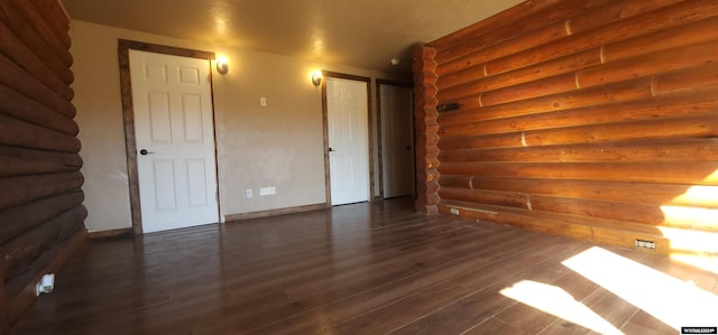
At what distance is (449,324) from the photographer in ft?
4.88

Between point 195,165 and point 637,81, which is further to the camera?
point 195,165

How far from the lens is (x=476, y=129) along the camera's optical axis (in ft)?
12.2

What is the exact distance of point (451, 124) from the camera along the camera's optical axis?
401 centimetres

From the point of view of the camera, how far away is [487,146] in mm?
3633

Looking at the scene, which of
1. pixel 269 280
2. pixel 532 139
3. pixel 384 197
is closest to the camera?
pixel 269 280

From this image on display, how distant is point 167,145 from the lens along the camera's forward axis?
144 inches

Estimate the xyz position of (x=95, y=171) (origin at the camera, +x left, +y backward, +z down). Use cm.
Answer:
(280, -331, 5)

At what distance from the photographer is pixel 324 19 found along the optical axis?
10.9ft

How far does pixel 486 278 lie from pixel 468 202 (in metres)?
1.98

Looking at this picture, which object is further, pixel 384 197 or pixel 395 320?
pixel 384 197

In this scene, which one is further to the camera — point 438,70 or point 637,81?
point 438,70

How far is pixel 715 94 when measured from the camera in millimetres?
2131

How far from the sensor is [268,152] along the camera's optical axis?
4.37m

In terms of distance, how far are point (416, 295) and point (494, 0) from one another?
282cm

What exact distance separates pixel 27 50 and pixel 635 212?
4676 millimetres

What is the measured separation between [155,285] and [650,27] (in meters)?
4.03

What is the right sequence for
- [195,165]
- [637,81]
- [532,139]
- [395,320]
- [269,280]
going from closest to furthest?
[395,320]
[269,280]
[637,81]
[532,139]
[195,165]

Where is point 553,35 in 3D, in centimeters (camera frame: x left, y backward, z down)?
(-184, -295, -125)

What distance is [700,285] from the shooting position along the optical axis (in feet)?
6.00

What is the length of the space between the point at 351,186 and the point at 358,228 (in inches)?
68.6

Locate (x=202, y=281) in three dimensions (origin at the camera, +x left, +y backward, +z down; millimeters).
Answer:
(1057, -2102, 773)

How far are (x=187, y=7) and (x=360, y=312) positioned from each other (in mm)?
3114
